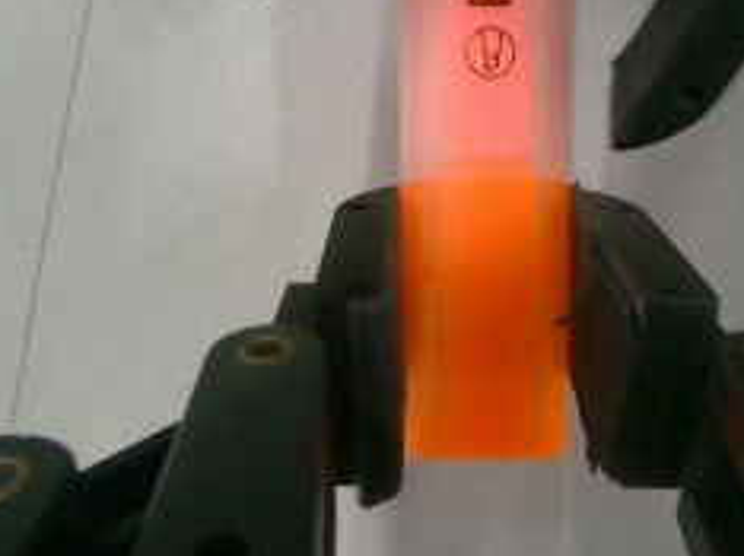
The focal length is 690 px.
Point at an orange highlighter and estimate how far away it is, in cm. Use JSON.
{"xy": [484, 195], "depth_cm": 8.6}
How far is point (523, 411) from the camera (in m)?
0.088
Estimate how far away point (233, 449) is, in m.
0.062
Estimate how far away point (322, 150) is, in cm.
14.0
